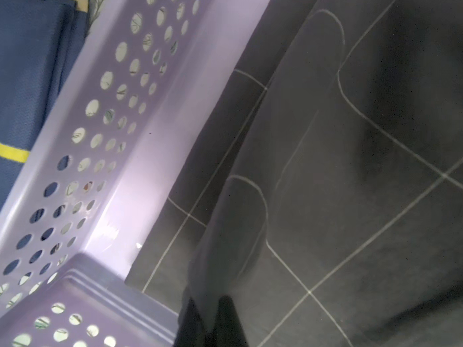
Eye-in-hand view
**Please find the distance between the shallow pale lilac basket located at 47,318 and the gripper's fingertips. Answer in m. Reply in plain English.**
The gap from the gripper tips to the shallow pale lilac basket located at 47,318 is around 0.132 metres.

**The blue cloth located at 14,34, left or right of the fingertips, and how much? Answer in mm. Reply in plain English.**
To line the gripper up with the blue cloth located at 14,34, it needs to move 141 millimetres to the left.

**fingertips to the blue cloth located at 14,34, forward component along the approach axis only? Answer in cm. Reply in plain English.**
Along the tool axis, the blue cloth located at 14,34 sits beyond the tool tip by 13.0 centimetres.

